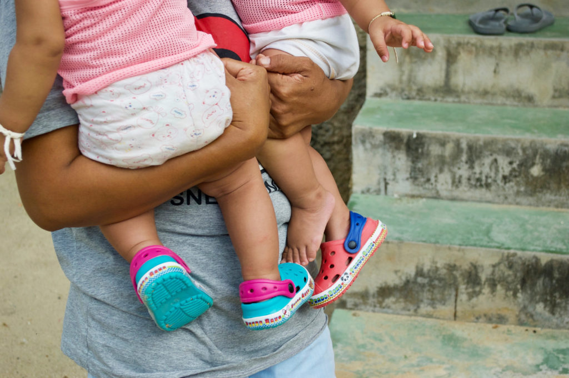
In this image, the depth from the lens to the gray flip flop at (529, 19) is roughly 2.54m.
